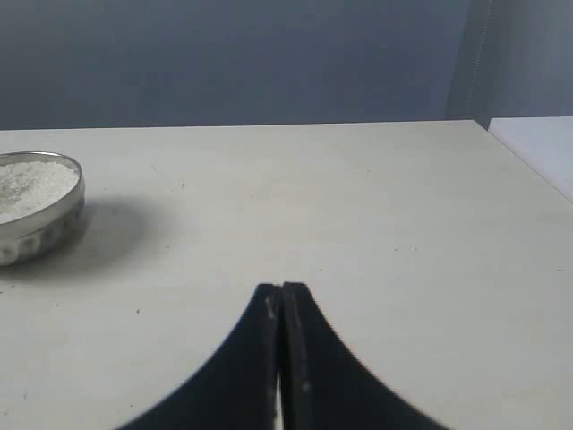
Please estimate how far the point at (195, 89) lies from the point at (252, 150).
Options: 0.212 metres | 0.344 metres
0.344 metres
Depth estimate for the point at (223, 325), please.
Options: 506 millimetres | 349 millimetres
349 millimetres
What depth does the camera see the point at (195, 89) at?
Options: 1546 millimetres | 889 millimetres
889 millimetres
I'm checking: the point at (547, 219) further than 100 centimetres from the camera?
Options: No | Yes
No
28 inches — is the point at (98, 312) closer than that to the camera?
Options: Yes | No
Yes
